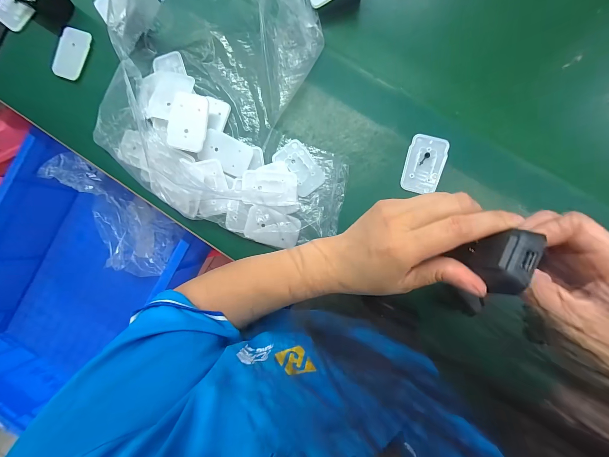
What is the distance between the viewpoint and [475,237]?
0.163 meters

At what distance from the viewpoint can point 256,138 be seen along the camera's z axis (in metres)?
0.350

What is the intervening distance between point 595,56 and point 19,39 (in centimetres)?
93.9

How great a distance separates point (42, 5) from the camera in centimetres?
35.8

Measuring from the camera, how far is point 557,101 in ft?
1.811

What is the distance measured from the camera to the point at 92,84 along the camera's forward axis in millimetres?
384

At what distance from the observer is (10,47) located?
37.7 centimetres

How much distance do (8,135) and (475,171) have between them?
1.031 meters

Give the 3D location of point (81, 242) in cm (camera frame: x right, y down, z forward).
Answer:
(-53.5, 3.4, 63.9)

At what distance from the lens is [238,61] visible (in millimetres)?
353

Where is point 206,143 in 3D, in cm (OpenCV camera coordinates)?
(-12.5, -10.9, 34.1)

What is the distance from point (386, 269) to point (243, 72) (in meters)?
0.322

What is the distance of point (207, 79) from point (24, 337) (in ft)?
2.691

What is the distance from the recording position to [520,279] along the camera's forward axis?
0.156 metres

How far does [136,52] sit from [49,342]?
740 millimetres

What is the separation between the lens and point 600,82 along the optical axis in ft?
1.598

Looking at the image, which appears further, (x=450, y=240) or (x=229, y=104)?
(x=229, y=104)

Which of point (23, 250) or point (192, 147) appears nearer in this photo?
point (192, 147)

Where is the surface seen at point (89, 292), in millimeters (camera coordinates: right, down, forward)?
(-540, 161, 668)

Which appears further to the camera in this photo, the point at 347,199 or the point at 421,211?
the point at 347,199

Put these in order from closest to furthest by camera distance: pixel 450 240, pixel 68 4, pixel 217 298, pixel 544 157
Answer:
pixel 450 240
pixel 217 298
pixel 68 4
pixel 544 157

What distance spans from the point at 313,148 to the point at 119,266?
48.5cm

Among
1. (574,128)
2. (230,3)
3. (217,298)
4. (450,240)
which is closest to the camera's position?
(450,240)
